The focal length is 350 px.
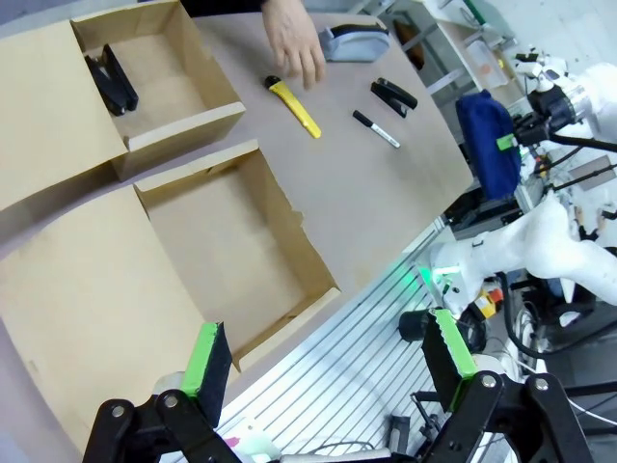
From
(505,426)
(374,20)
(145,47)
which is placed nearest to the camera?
(505,426)

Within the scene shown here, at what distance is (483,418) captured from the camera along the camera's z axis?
7.7 cm

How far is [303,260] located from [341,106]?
1.264 ft

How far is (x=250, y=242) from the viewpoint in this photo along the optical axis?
20.17 inches

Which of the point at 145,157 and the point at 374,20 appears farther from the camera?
the point at 374,20

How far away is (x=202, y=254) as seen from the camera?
46.7 centimetres

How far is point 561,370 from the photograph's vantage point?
2.939 metres

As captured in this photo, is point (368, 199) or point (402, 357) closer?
point (368, 199)

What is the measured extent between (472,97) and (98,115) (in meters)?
0.601

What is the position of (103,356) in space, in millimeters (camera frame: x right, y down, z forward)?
(-202, 118, 290)

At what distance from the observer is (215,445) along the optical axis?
0.079m

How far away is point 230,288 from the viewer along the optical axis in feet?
1.568

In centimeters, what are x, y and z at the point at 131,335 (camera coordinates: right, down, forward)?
(-17.8, 9.9, 31.3)

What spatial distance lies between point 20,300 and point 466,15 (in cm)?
295.3

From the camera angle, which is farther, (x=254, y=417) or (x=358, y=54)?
(x=358, y=54)

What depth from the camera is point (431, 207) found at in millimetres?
803

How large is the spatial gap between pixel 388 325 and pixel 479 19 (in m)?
1.949

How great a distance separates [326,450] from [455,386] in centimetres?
67.0

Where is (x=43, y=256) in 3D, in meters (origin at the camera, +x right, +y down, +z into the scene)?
(-0.266, 0.019, 0.280)

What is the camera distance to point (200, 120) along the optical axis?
415 mm

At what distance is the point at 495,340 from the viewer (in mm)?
1036

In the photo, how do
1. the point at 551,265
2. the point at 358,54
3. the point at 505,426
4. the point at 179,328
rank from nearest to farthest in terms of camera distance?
the point at 505,426, the point at 179,328, the point at 551,265, the point at 358,54

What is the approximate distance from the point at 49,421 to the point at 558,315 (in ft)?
8.688
